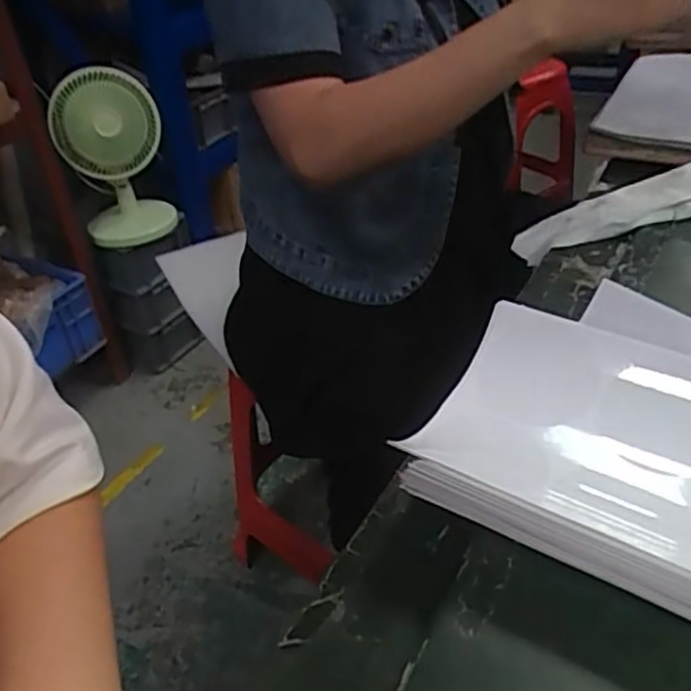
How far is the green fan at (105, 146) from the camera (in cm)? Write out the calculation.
Opposite edges: (85, 65), (145, 244)
True span ≈ 39.7 cm
Span in pixels = √((145 − 85)² + (244 − 65)²) = 189 px
Focal length ≈ 710 px
Distance = focal length × true span / span in pixels = 710 × 39.7 / 189 = 149.1 cm
